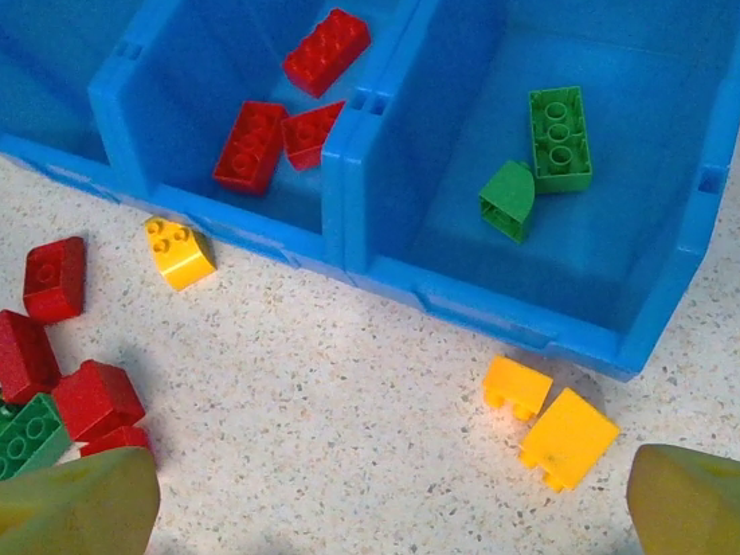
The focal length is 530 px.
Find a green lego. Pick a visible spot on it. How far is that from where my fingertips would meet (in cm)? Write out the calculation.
Where the fingertips would meet: at (391, 473), depth ~ 9.3 cm
Green lego: at (562, 152), depth ~ 31.6 cm
Forward = object depth - fingertip depth = 31.6 - 9.3 = 22.3 cm
Right of the fingertips ~ 10.6 cm
Down from the fingertips ~ -11.0 cm
Distance = sqrt(forward**2 + right**2 + down**2) = sqrt(22.3**2 + 10.6**2 + (-11.0)**2) = 27.0 cm
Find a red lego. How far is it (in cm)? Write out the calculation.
Position in the image: (337, 38)
Opposite edges: (295, 84), (359, 18)
Apparent size = sqrt((359 - 295)**2 + (84 - 18)**2) = 92 px
True size ~ 6.8 cm
Distance from the camera = focal length * true size / apparent size = 530 * 6.8 / 92 = 39.2 cm
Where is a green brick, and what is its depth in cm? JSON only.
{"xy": [34, 441], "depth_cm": 32.8}
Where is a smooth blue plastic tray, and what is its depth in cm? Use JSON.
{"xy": [105, 67], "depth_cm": 29.5}
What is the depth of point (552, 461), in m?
0.250
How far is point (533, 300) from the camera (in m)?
0.308
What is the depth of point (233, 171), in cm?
36.7
